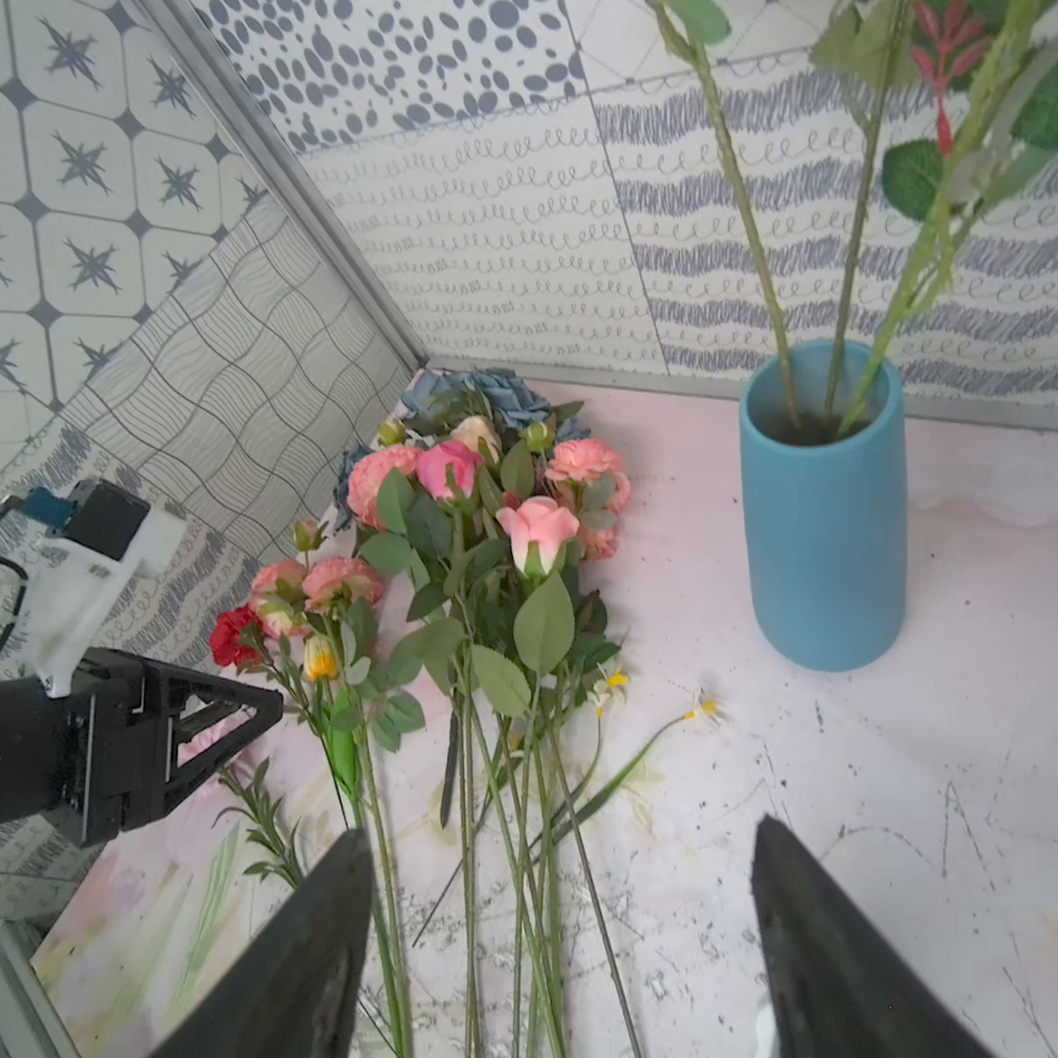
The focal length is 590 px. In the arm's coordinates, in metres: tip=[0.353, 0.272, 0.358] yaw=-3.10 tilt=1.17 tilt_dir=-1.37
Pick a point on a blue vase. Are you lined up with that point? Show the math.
Blue vase: pixel (824, 497)
Spot straight below the gripper: (765, 983)
Offset right in the picture ≈ 0.080 m
Offset up in the picture ≈ 0.162 m
Picture right, in the arm's axes = (cos(yaw), sin(yaw)) = (cos(-3.10), sin(-3.10)) = (-0.999, -0.042)
Picture up, in the arm's axes = (-sin(yaw), cos(yaw)) = (0.042, -0.999)
Move = offset right × picture right + offset up × picture up = 0.080 × (-0.999, -0.042) + 0.162 × (0.042, -0.999) = (-0.073, -0.165) m
New position = tip + move = (0.353, 0.272) + (-0.073, -0.165) = (0.280, 0.107) m
Length of the move = √((-0.073)² + (-0.165)²) = 0.180 m
Lined up (within 0.02 m)? 0.180 ≥ 0.02, so no
